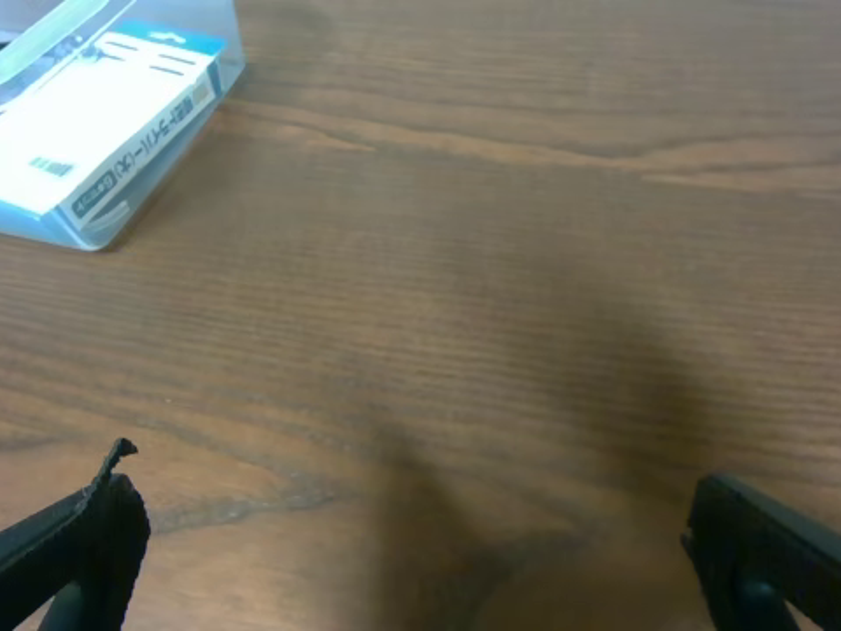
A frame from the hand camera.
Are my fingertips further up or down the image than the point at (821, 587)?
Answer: The fingertips are further up in the image.
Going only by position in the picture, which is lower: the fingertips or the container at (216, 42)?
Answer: The fingertips are lower in the picture.
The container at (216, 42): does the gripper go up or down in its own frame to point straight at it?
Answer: Move the gripper up.
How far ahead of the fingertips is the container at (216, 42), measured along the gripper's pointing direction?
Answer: That'd be 28.2 centimeters.
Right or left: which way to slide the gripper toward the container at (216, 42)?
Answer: That's left.
